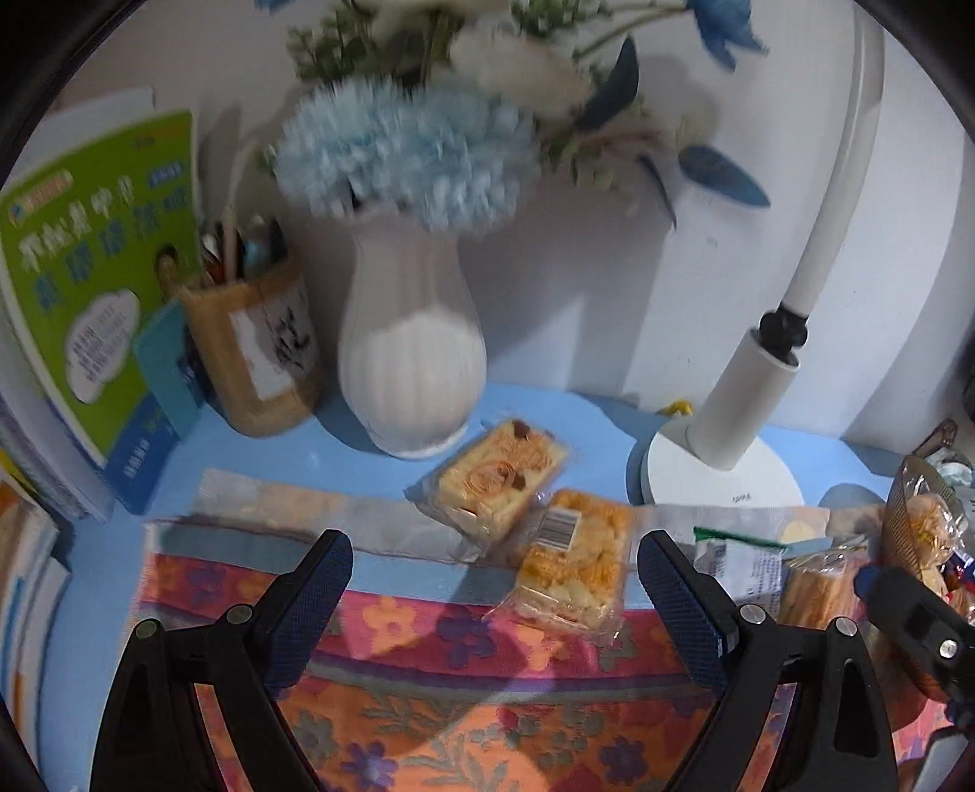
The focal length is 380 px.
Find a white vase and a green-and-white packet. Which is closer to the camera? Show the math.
White vase: pixel (412, 366), depth ≈ 18.4 cm
Green-and-white packet: pixel (741, 558), depth ≈ 15.3 cm
Compare the depths: 15.3 < 18.4
Closer: green-and-white packet
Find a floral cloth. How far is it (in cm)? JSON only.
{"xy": [464, 689], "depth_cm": 13.9}
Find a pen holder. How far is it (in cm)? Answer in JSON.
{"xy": [256, 360], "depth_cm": 20.2}
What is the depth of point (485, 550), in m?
0.194
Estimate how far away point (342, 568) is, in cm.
9.5
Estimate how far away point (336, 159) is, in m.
0.095
